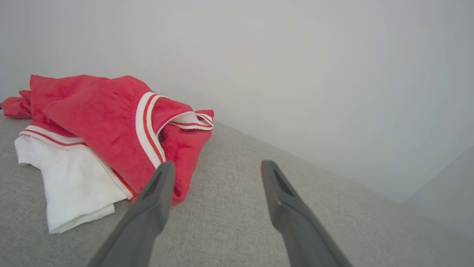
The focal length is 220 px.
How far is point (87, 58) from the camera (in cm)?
55.8
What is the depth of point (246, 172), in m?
0.326
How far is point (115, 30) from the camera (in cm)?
51.7
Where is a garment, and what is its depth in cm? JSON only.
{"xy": [107, 124], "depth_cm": 21.8}
